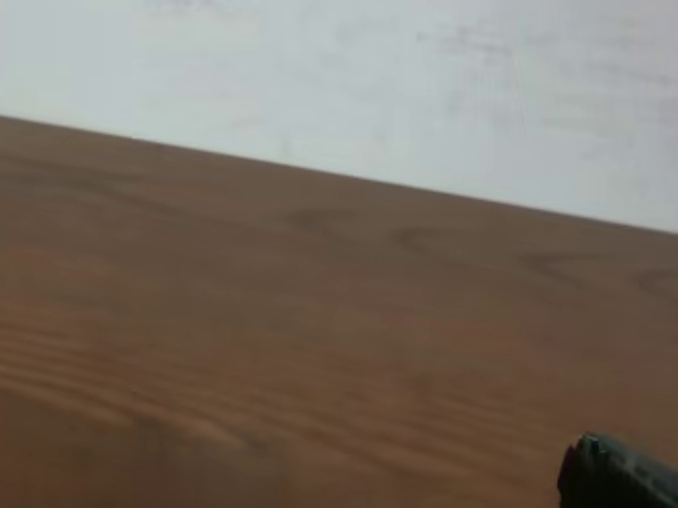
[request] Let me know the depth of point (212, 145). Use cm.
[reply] 62.0 cm
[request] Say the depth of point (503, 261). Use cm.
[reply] 55.0 cm
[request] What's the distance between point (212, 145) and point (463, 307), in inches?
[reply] 11.5 in
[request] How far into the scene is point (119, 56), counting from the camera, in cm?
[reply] 57.6 cm
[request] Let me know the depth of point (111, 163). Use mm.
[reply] 571 mm
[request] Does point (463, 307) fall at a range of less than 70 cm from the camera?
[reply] Yes
